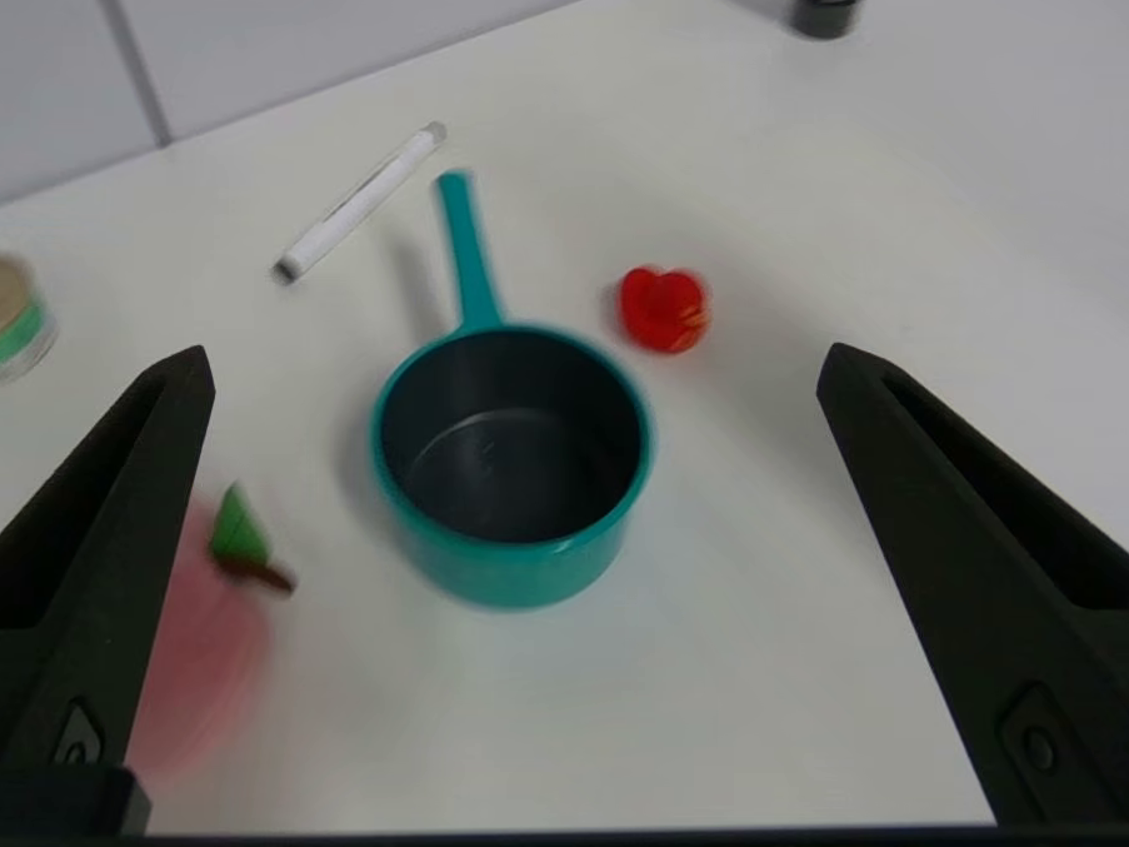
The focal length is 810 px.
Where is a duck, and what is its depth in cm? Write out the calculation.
Position in the image: (664, 310)
Edges: (614, 310), (709, 310)
Span in pixels = 709 - 614 = 95 px
Physical span ≈ 4.7 cm
Depth = focal length · physical span / span in pixels = 810 · 4.7 / 95 = 40.1 cm
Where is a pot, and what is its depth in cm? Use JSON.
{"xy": [513, 462], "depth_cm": 37.6}
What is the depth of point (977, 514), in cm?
8.4
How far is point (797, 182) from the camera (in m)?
0.49
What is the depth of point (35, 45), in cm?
47.5
